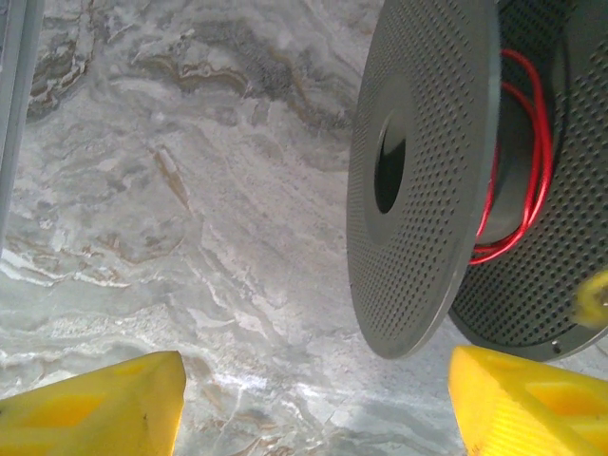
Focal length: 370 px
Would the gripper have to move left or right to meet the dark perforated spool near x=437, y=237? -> The answer is right.
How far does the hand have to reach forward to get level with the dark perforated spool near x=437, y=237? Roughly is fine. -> That'd be 5cm.
